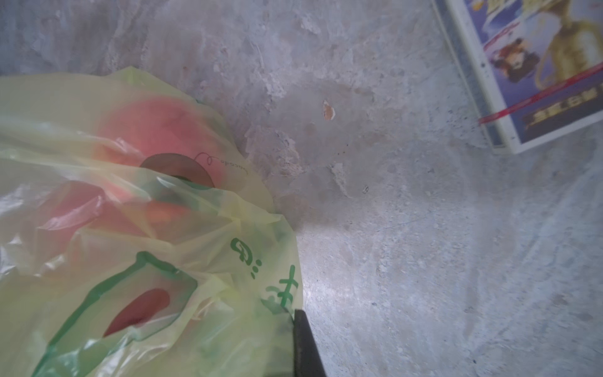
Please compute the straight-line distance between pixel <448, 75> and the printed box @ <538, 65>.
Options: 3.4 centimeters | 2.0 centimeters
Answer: 3.4 centimeters
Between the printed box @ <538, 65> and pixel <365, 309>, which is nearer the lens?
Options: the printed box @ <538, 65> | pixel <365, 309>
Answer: the printed box @ <538, 65>
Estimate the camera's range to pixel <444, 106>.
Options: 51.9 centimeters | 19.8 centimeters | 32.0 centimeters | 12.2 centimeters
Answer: 12.2 centimeters
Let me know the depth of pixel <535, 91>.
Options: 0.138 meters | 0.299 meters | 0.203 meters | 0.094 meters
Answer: 0.094 meters
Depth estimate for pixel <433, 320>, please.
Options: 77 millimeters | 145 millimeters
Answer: 145 millimeters
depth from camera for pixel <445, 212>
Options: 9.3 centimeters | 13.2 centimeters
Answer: 13.2 centimeters
